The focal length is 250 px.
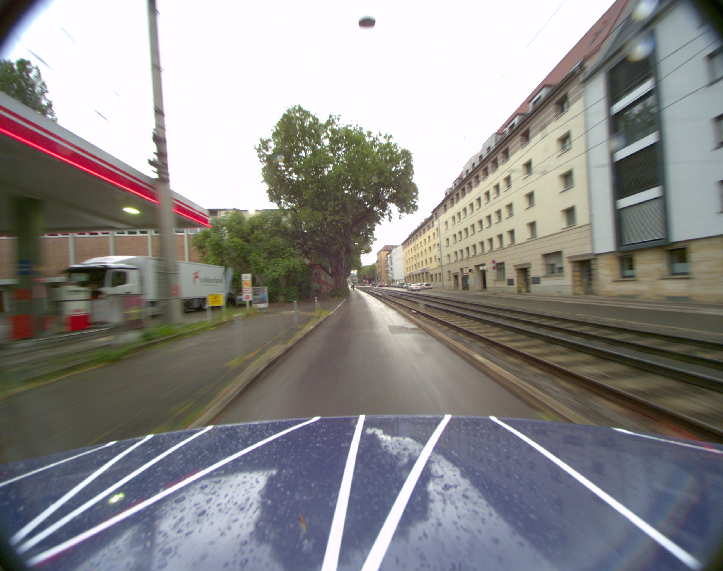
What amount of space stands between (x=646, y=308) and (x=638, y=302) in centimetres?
291

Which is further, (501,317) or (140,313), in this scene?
(501,317)

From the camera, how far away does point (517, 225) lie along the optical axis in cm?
2651

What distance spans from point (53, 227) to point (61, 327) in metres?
5.15

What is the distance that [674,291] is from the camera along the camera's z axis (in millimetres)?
14005

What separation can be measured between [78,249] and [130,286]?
67.2 feet

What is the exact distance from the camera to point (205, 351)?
256 inches

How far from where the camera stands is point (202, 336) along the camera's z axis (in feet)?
28.2

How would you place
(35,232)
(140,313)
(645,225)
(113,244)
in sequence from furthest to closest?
(113,244) → (645,225) → (35,232) → (140,313)

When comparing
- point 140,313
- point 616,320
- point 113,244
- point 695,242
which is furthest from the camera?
point 113,244

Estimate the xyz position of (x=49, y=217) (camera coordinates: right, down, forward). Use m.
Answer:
(-11.74, -2.63, 9.51)

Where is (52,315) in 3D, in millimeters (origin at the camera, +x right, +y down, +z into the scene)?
(-10395, 917, 8506)

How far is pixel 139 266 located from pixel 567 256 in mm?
29687

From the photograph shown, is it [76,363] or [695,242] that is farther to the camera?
[695,242]

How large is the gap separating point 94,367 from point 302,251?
24228 millimetres

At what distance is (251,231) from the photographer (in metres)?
24.3

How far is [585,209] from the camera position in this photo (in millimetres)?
18847

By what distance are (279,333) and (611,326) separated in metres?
11.8

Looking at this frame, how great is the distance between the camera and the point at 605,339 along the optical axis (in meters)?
7.81

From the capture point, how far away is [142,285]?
14.1 meters

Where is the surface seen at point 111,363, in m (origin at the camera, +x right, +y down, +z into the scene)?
(-5.35, 1.59, 5.40)

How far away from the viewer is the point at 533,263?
24.4 m

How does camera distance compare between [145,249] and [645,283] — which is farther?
[145,249]
